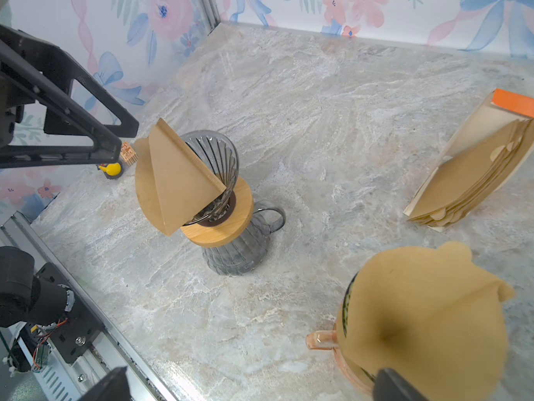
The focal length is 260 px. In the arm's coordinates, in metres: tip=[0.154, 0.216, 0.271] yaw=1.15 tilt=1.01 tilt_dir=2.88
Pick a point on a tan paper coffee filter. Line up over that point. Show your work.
Tan paper coffee filter: at (421, 323)
Where the gripper would land: (306, 389)
Offset right in the picture ≈ 0.105 m
Offset up in the picture ≈ 0.040 m
Picture right, in the arm's axes = (cos(yaw), sin(yaw)) = (cos(1.15), sin(1.15)) = (0.408, 0.913)
Picture up, in the arm's axes = (-sin(yaw), cos(yaw)) = (-0.913, 0.408)
Move = offset right * picture right + offset up * picture up = 0.105 * (0.408, 0.913) + 0.040 * (-0.913, 0.408) = (0.006, 0.112) m
Target = tip + move = (0.154, 0.216) + (0.006, 0.112) = (0.160, 0.328) m
Length of the move = sqrt(0.006^2 + 0.112^2) = 0.112 m
Lined up already (within 0.02 m)? 0.112 >= 0.02, so no
